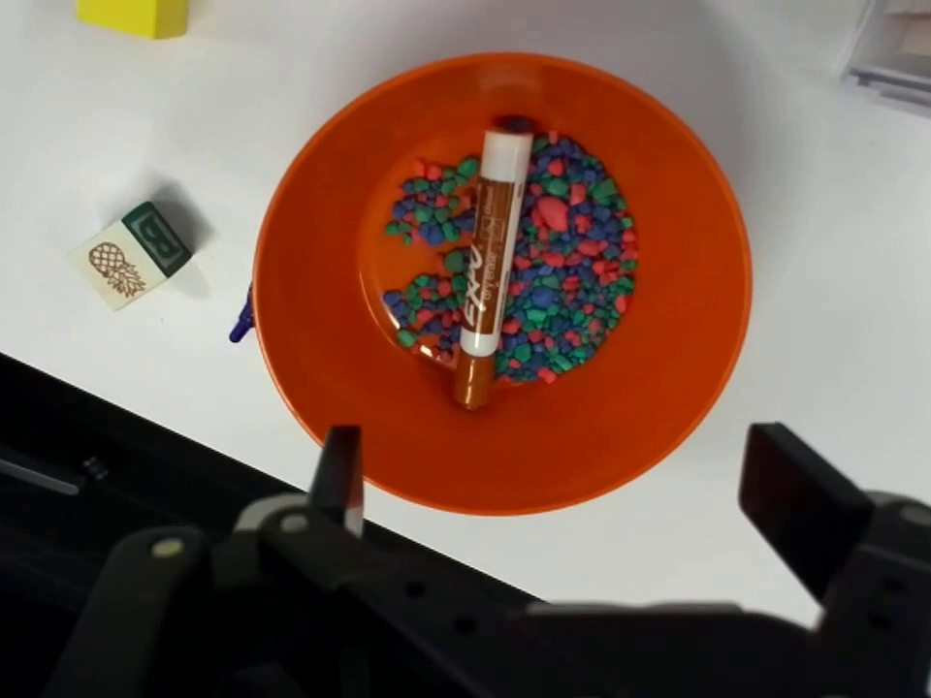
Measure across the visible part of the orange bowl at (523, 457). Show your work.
Actual span ≈ 17.2 cm
Edges: (254, 284), (750, 284)
Span in the image = 750 − 254 = 496 px
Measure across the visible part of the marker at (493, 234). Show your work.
Actual span ≈ 12.5 cm
Edges: (468, 408), (511, 119)
Span in the image = √((511 − 468)² + (408 − 119)²) = 292 px
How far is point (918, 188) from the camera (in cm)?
28.2
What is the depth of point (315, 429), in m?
0.282
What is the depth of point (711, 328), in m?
0.261
